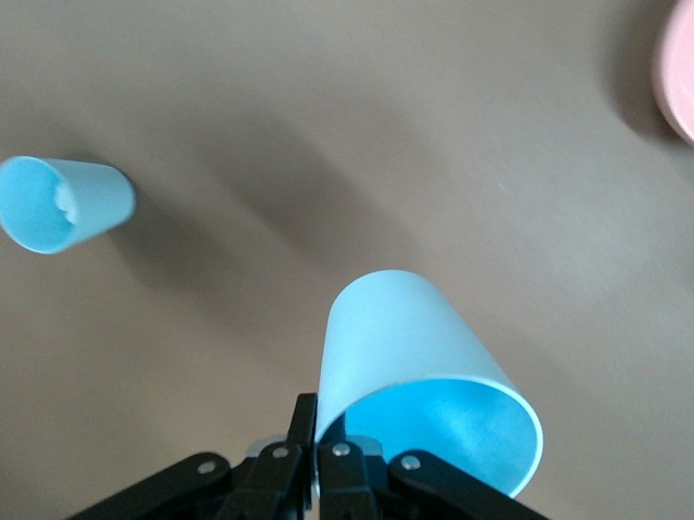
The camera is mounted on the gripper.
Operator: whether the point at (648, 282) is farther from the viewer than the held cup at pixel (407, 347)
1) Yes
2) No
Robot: 1
